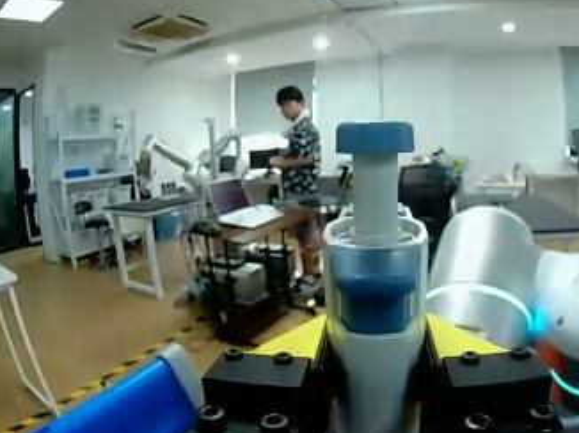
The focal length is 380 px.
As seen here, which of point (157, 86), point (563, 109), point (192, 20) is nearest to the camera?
point (192, 20)

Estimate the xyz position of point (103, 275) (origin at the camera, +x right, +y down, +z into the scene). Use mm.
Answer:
(-1980, 651, 3610)

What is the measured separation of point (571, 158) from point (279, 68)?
471.3 cm

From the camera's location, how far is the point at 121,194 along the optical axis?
4.690 metres

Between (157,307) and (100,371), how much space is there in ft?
3.118

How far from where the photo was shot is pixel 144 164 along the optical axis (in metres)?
2.751

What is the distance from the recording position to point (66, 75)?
12.897 ft

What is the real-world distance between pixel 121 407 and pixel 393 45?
5.231 metres

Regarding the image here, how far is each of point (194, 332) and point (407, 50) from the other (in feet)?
15.046

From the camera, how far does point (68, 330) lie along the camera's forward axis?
239.0 cm

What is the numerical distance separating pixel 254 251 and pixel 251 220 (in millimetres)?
965

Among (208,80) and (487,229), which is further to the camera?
(208,80)

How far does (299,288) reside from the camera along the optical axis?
9.607ft

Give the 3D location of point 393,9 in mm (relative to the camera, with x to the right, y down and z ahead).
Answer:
(987, -2113, 3324)

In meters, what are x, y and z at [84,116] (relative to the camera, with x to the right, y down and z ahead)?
(-2.592, -1.118, 4.043)

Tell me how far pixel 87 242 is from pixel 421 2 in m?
4.581

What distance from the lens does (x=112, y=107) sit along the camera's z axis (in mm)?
4596

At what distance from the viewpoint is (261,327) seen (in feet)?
8.049

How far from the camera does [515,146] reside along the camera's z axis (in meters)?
4.371

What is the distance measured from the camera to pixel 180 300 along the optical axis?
9.815 ft

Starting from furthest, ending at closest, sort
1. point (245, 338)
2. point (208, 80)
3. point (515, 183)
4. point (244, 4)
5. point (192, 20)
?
point (208, 80), point (192, 20), point (244, 4), point (515, 183), point (245, 338)

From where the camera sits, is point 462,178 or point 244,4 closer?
point 244,4

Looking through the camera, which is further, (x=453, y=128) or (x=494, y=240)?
(x=453, y=128)
